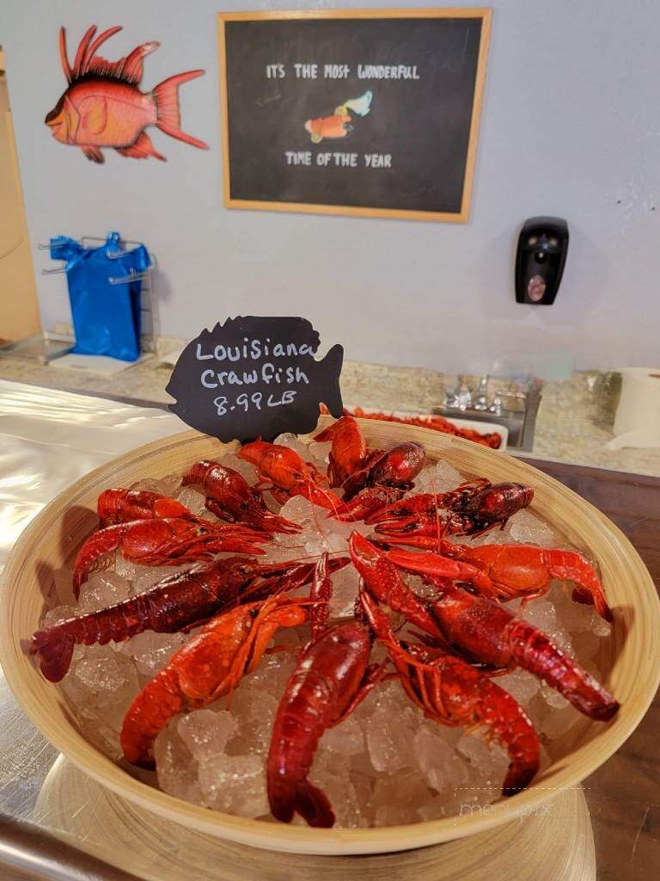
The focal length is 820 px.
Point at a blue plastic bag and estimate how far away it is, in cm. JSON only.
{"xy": [103, 296], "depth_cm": 289.5}
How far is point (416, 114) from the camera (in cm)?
241.4
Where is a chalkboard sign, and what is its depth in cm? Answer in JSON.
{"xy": [353, 111], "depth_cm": 246.1}
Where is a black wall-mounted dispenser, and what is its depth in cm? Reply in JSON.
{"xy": [540, 260], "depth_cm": 237.0}
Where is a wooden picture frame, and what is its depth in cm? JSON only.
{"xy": [360, 15], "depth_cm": 234.6}
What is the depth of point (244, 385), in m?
1.43
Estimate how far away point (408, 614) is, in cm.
123.5
